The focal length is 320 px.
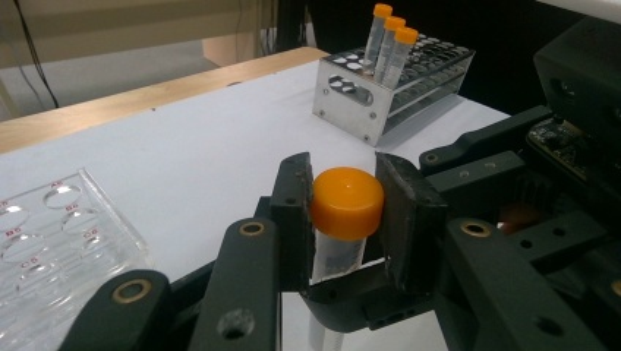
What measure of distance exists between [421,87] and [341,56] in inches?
4.06

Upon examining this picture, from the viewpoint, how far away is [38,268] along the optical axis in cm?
14.2

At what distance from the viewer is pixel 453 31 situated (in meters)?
1.031

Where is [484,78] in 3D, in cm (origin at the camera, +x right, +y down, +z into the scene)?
(56.6, -31.7, 102.9)

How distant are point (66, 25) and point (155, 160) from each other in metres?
1.270

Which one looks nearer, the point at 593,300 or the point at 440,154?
the point at 593,300

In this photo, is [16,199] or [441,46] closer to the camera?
[16,199]

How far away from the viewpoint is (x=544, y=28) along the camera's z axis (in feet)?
2.813

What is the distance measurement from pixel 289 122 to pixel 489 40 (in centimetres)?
88.5

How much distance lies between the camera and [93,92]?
1.711 metres

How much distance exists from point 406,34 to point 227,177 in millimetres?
222

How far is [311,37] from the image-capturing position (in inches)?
61.66

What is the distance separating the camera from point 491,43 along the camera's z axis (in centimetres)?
96.8

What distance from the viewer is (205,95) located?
0.424m

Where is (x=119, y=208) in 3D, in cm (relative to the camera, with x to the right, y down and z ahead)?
(-15.7, 2.7, 26.1)

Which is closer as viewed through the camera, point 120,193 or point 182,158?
point 120,193

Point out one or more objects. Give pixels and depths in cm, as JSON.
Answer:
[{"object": "orange cap", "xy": [347, 199], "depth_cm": 9.3}]

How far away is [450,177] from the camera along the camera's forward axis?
127mm
